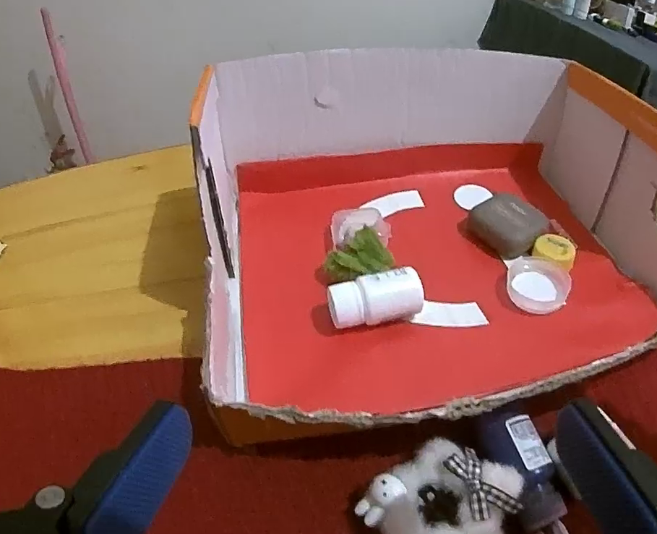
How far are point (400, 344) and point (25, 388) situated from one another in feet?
0.741

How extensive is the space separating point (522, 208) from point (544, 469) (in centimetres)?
19.2

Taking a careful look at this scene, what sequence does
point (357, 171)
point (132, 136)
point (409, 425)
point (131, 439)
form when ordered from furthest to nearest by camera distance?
point (132, 136)
point (357, 171)
point (409, 425)
point (131, 439)

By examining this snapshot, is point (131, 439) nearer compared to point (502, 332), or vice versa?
point (131, 439)

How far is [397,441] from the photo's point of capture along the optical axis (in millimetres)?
195

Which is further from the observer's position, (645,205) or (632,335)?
(645,205)

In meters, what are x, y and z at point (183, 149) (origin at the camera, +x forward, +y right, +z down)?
(0.422, -0.148, -0.118)

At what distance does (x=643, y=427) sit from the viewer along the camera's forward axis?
18.4 centimetres

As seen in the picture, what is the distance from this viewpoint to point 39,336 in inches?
9.84

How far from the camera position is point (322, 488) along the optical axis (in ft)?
0.590

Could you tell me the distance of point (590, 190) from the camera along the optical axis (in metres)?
0.301

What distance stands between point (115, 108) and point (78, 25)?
11.83 inches

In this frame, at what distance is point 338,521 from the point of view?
16.8 centimetres

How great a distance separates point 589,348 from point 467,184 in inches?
6.81

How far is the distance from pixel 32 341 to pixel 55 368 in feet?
0.130

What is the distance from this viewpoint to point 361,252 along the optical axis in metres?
0.254

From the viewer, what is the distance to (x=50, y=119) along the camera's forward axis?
1.181 meters

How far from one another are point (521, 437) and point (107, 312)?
0.825ft

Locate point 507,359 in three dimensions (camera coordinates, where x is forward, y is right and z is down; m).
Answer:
(0.218, 0.094, 0.049)

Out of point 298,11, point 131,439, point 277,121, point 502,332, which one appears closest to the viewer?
point 131,439

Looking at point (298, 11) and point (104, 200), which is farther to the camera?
point (298, 11)

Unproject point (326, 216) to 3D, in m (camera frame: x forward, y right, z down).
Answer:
(0.316, -0.002, -0.036)

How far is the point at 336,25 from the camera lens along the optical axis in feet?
3.803
